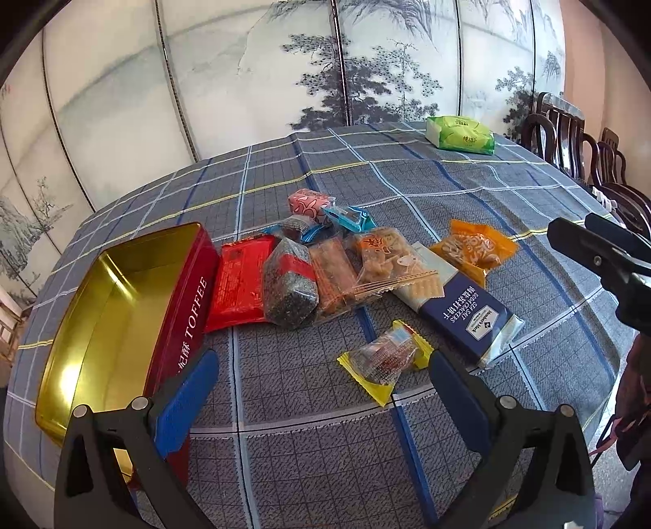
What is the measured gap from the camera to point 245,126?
63.4 cm

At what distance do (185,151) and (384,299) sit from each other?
776 mm

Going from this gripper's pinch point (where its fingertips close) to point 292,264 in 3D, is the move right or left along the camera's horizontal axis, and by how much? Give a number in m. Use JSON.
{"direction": "left", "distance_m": 0.023}

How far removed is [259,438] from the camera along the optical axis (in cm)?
13.3

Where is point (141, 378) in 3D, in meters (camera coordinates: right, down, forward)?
(-0.161, 0.090, 0.164)

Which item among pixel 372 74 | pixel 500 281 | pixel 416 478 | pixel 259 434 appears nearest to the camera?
pixel 416 478

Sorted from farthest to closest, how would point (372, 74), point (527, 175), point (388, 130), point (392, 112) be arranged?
point (392, 112) → point (372, 74) → point (388, 130) → point (527, 175)

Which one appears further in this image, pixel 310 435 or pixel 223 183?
pixel 223 183

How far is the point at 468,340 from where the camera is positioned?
146 mm

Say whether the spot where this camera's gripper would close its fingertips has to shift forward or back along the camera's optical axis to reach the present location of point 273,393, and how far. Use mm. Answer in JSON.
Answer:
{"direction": "forward", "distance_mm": 24}

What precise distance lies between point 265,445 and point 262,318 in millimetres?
96

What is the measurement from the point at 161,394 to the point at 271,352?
0.11 metres

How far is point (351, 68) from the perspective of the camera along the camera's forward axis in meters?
0.55

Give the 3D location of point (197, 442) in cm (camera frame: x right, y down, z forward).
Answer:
(-8.8, 11.6, 13.0)

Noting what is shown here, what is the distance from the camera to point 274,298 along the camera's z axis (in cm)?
17.3

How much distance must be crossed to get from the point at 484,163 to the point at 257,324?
0.47 m

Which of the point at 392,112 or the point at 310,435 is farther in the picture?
the point at 392,112

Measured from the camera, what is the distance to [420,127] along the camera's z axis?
1.760 feet

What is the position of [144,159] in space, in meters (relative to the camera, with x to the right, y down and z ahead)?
(-0.589, -0.386, 0.598)

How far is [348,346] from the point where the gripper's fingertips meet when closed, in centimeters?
4.8

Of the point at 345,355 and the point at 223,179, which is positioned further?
the point at 223,179

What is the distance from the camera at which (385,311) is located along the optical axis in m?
0.19

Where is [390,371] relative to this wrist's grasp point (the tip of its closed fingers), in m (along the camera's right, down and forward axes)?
(0.040, 0.022, 0.009)

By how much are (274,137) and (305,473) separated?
0.80 metres

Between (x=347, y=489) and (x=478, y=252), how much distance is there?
0.20m

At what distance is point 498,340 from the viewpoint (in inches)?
5.54

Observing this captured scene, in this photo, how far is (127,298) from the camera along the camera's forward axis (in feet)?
0.76
